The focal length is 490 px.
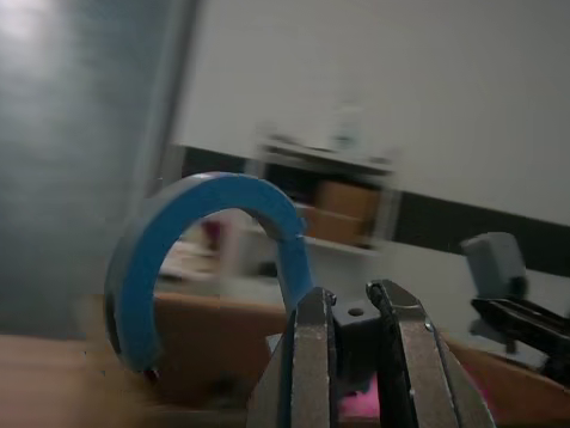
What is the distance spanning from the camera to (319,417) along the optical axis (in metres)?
0.065

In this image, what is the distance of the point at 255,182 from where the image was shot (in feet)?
0.603

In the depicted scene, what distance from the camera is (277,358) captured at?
8.2cm

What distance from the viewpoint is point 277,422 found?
67mm

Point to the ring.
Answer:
[201, 249]

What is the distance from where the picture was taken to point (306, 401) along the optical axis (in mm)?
68

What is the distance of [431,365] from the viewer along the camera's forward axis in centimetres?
7.5

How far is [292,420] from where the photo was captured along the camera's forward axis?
0.066 meters

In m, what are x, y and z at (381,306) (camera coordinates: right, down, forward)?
(0.020, 0.019, 0.098)

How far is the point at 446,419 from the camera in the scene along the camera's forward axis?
0.216 ft
